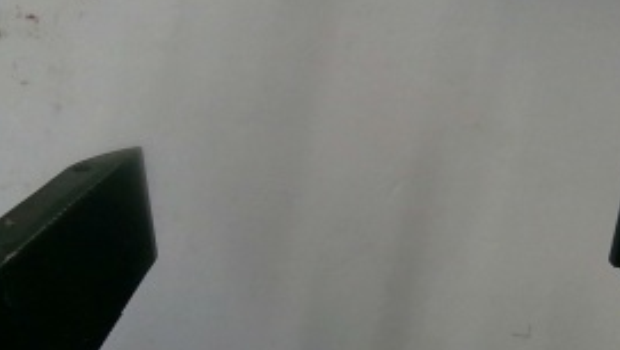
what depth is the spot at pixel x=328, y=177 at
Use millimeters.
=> about 198 millimeters
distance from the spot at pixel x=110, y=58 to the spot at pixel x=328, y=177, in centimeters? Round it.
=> about 10 centimeters
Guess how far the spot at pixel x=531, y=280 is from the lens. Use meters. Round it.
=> about 0.19 meters
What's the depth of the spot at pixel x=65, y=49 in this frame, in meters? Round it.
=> about 0.21 meters
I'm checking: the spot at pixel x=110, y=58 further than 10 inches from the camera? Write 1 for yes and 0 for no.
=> 0
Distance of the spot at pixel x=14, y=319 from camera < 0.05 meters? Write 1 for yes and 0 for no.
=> 0
